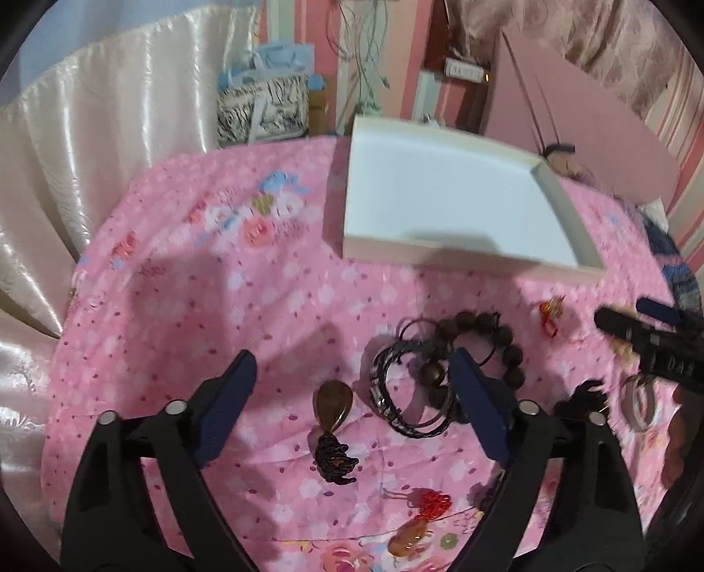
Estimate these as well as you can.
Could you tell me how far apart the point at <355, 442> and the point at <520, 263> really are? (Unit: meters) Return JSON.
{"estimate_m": 0.215}
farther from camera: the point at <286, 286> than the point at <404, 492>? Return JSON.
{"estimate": true}
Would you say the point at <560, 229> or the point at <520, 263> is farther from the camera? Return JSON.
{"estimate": "point at <560, 229>"}
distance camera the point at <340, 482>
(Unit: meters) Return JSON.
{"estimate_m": 0.137}
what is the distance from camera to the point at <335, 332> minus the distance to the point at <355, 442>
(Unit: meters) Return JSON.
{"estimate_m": 0.044}
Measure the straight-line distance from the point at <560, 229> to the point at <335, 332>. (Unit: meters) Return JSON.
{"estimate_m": 0.345}
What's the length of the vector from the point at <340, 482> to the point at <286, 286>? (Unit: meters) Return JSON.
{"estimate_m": 0.152}
